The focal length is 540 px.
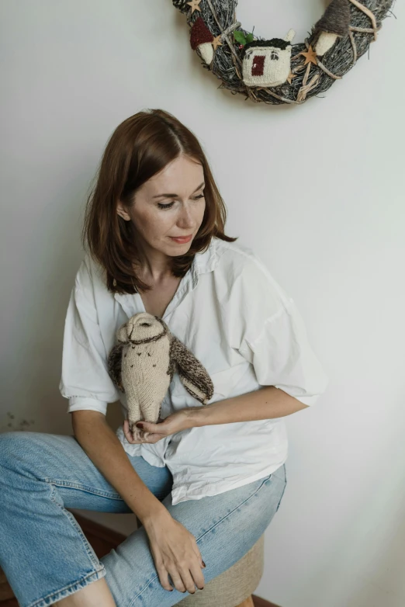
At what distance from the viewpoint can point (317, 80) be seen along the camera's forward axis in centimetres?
100

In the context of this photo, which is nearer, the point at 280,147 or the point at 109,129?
the point at 280,147

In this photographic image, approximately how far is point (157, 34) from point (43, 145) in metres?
0.46

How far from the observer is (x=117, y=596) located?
0.94m

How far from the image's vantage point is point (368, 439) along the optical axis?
1.19m

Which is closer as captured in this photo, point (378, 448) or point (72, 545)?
point (72, 545)

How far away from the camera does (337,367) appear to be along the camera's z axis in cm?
119

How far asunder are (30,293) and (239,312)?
0.82 meters

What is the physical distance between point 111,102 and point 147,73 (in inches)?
4.9

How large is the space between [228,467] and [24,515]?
1.30 ft

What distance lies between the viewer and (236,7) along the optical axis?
3.60ft

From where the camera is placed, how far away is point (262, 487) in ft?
3.61

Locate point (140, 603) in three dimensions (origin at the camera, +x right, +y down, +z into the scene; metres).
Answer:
(-0.11, 0.52, 0.95)

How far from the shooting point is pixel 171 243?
105 cm

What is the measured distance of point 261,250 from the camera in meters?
1.23

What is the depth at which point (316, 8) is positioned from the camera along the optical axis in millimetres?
1023

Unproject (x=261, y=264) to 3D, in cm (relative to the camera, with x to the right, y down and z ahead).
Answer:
(12, -8, 109)

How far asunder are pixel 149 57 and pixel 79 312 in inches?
23.8

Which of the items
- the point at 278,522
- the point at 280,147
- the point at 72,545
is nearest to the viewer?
the point at 72,545

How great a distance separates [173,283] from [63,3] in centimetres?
78

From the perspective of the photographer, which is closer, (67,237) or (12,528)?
(12,528)

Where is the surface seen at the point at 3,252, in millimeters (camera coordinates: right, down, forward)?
(-607, -155, 1661)

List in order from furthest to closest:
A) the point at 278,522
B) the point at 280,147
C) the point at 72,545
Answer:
the point at 278,522
the point at 280,147
the point at 72,545
